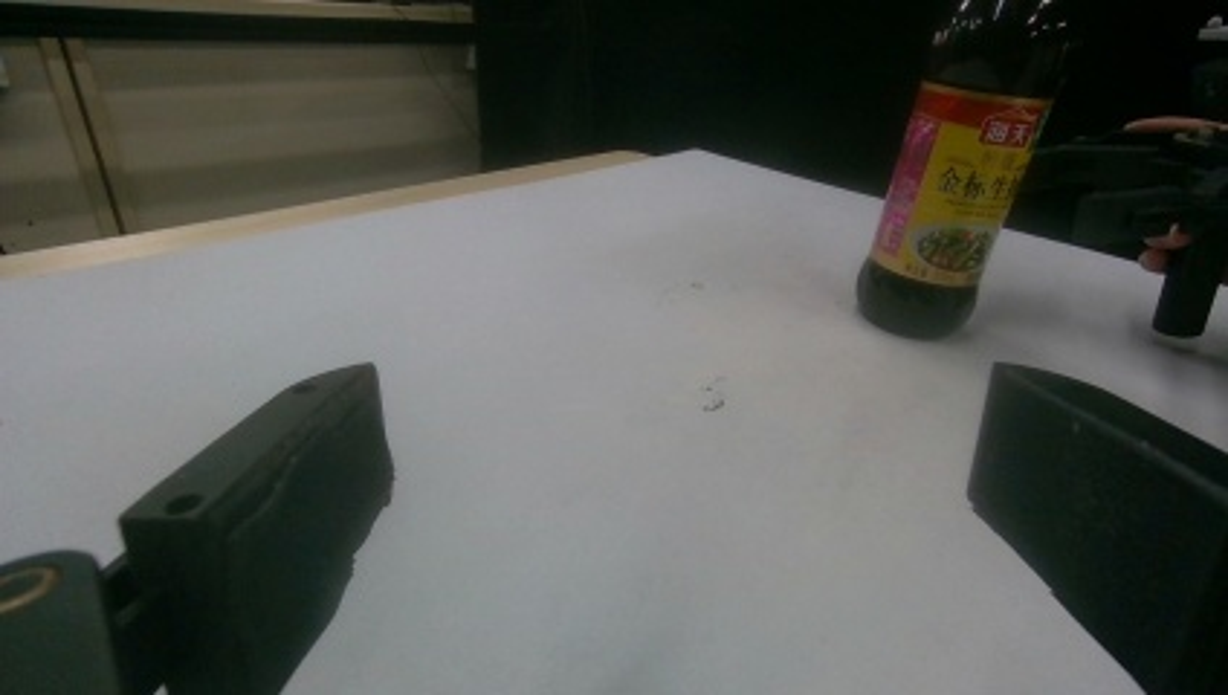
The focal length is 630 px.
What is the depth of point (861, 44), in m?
0.849
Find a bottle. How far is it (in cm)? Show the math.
Position in the image: (991, 79)
Opposite edges: (906, 144), (1016, 178)
Apparent size = √((1016 − 906)² + (178 − 144)²) = 115 px
Actual size ≈ 5.5 cm
Depth = focal length × actual size / apparent size = 630 × 5.5 / 115 = 30.1 cm
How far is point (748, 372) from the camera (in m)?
0.309
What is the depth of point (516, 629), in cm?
17.4
